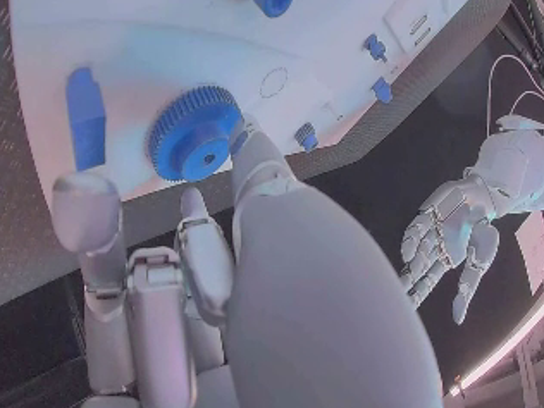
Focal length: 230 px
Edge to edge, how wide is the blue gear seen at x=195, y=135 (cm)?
5.4

